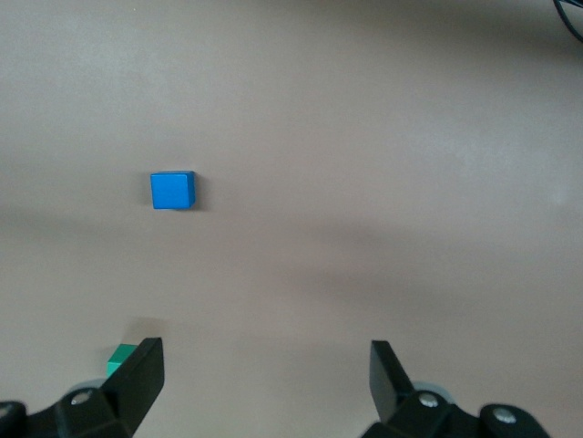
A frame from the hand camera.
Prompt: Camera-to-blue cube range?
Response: 48.4 centimeters.

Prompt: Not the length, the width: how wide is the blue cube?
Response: 6.2 centimeters.

